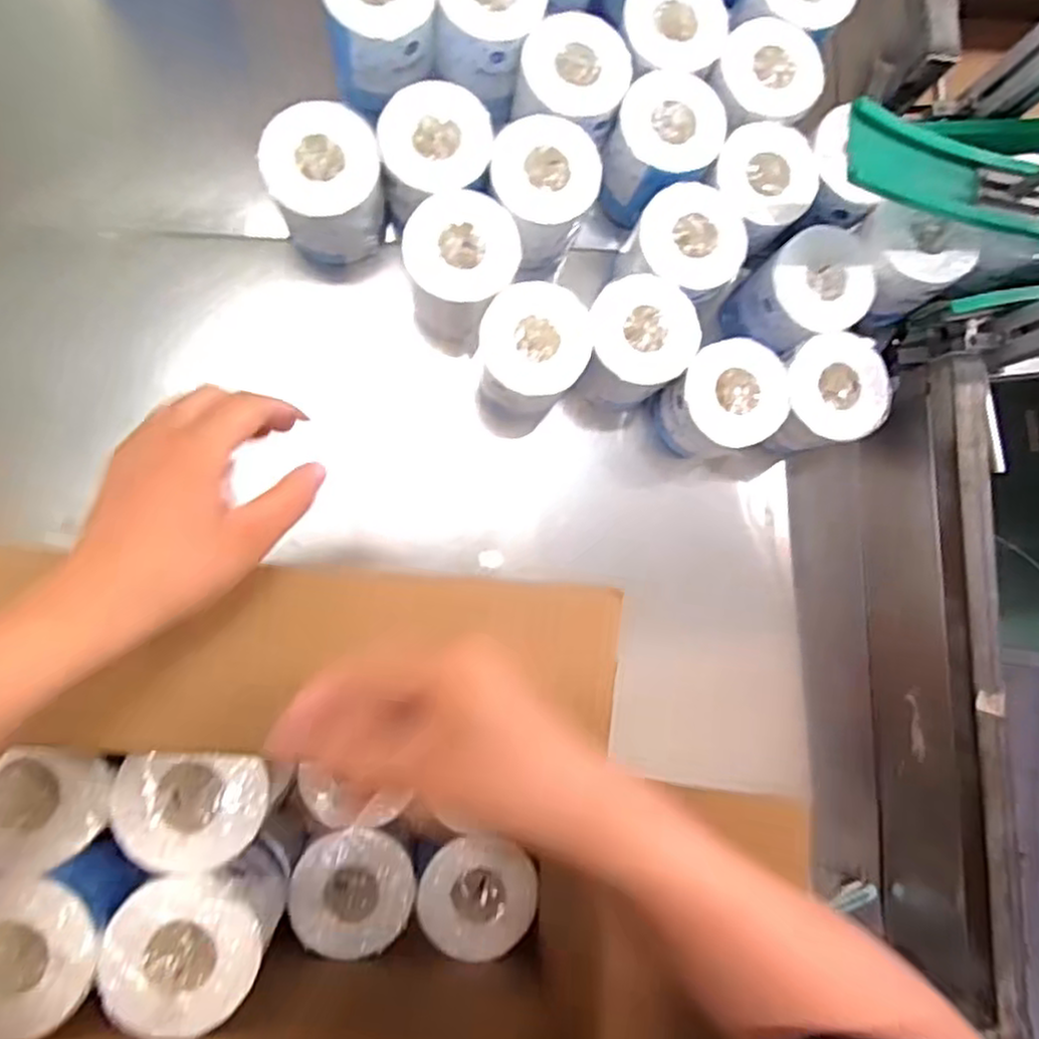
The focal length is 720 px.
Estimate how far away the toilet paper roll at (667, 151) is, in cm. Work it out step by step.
Opposite edges: (684, 74), (627, 230)
Actual span ~ 16.2 cm
Span in pixels = sqrt((684 - 627)**2 + (230 - 74)**2) = 166 px
Depth = focal length * actual span / span in pixels = 720 * 16.2 / 166 = 70.3 cm
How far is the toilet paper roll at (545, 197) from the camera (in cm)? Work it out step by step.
Opposite edges: (545, 114), (545, 279)
Actual span ~ 15.8 cm
Span in pixels = 279 - 114 = 165 px
Depth = focal length * actual span / span in pixels = 720 * 15.8 / 165 = 68.9 cm
